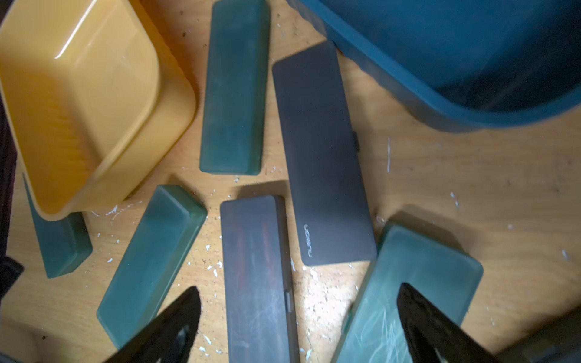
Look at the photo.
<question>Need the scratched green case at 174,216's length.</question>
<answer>19.9 cm</answer>
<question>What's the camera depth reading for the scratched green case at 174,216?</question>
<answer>24.4 cm</answer>
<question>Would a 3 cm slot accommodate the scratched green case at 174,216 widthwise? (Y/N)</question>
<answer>N</answer>
